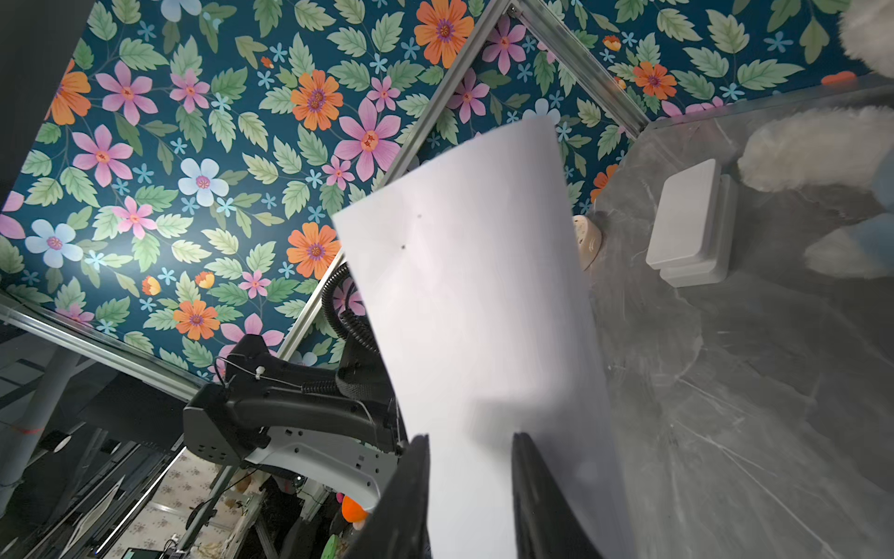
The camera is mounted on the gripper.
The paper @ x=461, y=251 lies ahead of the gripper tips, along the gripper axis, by 2.3 cm.
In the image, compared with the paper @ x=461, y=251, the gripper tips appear lower.
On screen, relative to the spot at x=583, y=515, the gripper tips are higher.
